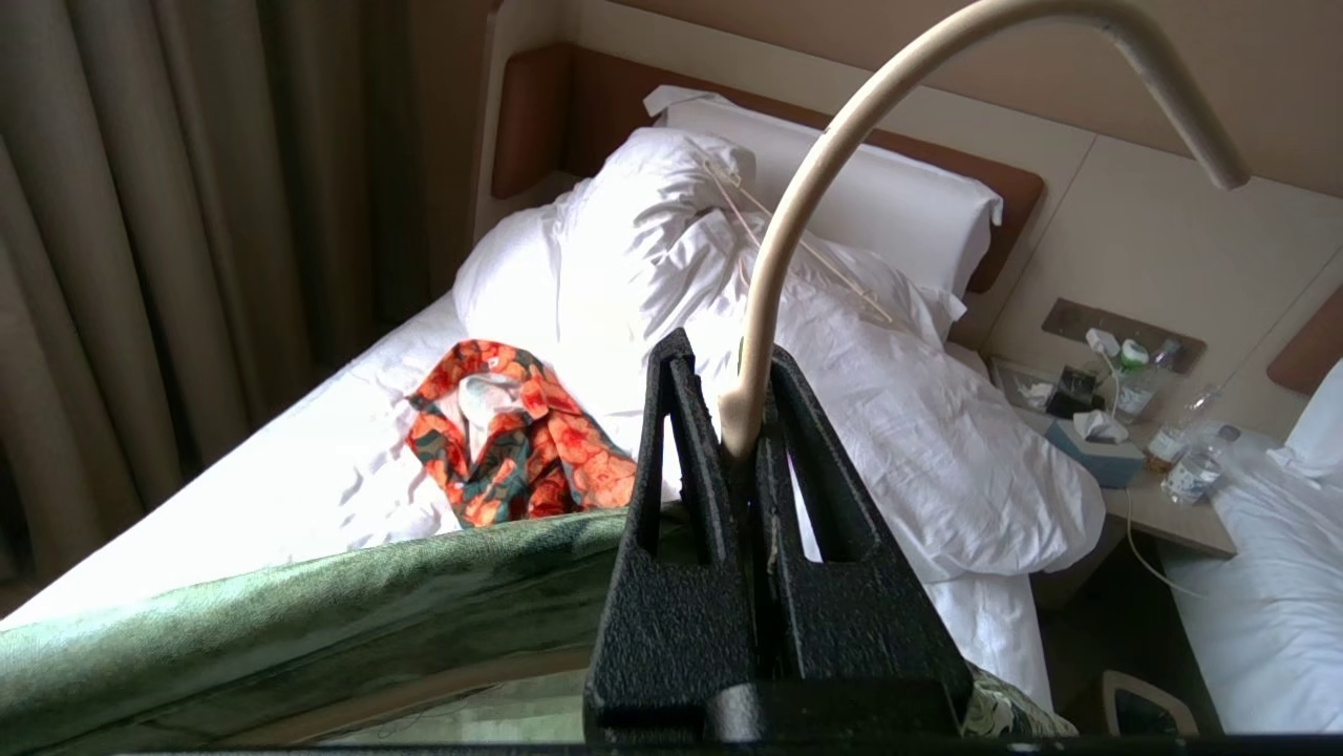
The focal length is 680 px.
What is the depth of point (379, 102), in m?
1.80
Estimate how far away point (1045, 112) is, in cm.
141.6
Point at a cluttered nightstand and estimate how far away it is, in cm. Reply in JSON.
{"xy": [1191, 526], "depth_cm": 138.0}
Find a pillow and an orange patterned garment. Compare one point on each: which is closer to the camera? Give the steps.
Pillow: pixel (902, 208), depth ≈ 136.0 cm
Orange patterned garment: pixel (548, 468), depth ≈ 91.2 cm
Compare the depths: 91.2 < 136.0
Closer to the camera: orange patterned garment
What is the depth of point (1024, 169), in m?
1.47
